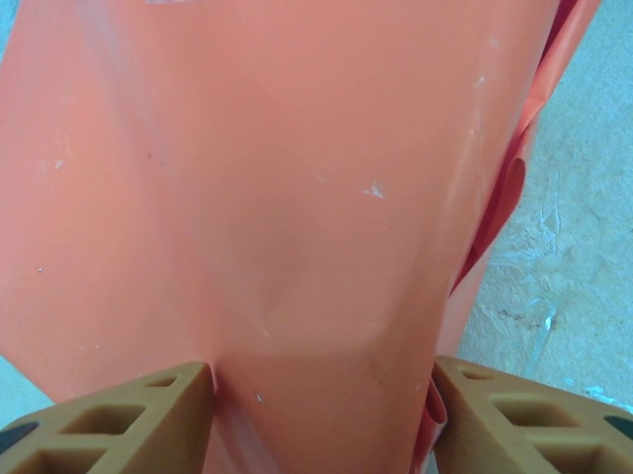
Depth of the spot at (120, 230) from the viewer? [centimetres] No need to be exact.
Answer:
Roughly 12 centimeters
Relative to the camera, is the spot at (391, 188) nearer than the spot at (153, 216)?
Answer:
Yes
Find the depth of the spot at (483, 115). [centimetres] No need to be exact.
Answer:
Roughly 7 centimeters
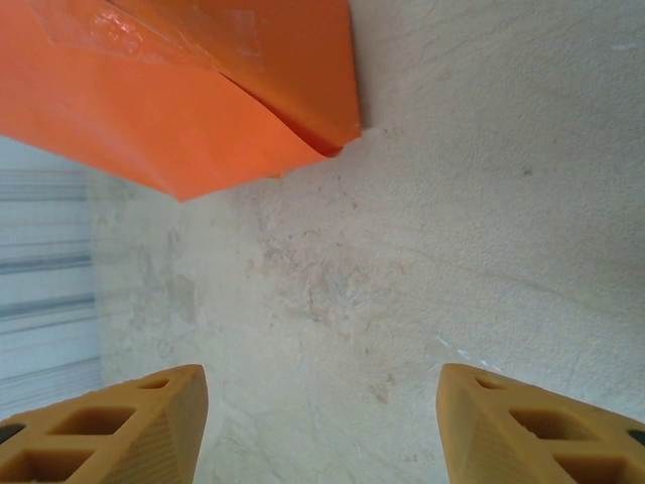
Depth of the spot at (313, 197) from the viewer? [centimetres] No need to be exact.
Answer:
Roughly 20 centimeters
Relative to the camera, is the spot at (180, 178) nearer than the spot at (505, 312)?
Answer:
No
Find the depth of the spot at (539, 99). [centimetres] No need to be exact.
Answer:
Roughly 12 centimeters
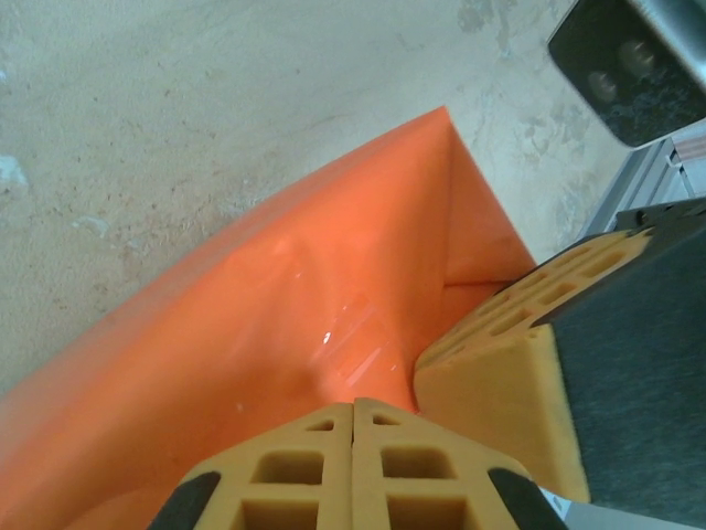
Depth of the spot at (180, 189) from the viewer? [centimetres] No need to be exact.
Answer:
Roughly 23 centimeters
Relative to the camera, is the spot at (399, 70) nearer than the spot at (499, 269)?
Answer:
No
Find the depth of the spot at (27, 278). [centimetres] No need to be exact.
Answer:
Roughly 19 centimeters
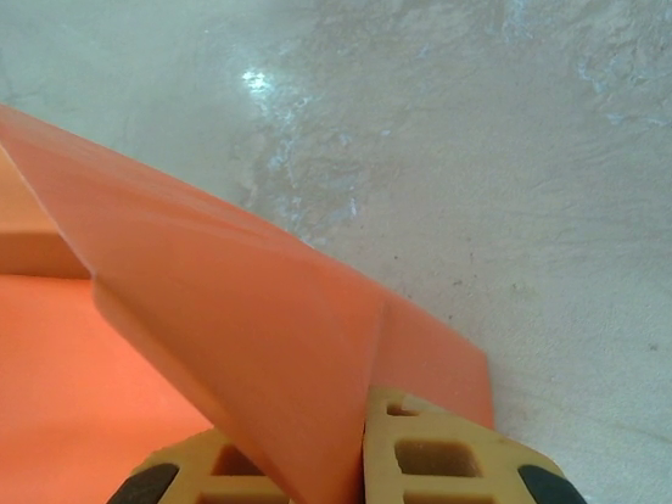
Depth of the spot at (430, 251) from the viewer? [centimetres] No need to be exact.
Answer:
Roughly 25 centimeters
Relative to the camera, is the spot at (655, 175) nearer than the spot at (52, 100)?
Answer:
Yes
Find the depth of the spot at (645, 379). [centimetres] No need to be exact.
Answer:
Roughly 20 centimeters
